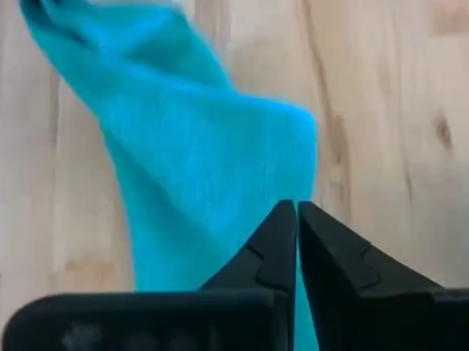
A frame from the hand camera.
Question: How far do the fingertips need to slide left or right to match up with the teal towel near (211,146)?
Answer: left by 47 millimetres

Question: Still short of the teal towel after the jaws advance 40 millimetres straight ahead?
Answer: yes

